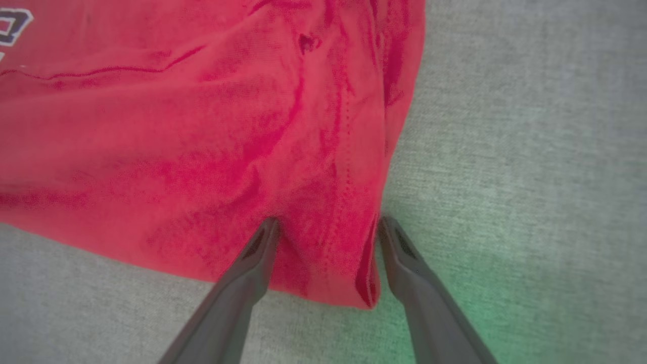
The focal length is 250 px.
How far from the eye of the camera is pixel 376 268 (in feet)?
0.309

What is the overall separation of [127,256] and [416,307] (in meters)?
0.125

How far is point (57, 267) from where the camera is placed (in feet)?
0.407

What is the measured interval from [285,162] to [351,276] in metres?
0.050

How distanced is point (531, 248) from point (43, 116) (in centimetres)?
22.7

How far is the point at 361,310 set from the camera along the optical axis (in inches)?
3.74

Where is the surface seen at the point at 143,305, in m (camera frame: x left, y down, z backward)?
(0.083, 0.058, -0.113)

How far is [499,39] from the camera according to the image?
0.094 metres

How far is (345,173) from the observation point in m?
0.094

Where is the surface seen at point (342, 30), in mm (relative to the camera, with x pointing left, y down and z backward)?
(-8, -59, -97)

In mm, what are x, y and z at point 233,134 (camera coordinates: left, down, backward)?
(37, -19, -103)

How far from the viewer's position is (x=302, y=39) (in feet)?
0.333

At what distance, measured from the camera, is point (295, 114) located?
0.099 metres

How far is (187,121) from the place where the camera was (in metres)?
0.106

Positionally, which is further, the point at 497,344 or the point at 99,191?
the point at 99,191

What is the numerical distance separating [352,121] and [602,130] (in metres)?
0.090

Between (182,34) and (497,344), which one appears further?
(182,34)

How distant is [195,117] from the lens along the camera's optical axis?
0.348ft

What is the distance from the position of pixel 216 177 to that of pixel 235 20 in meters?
0.070

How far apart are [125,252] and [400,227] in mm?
123
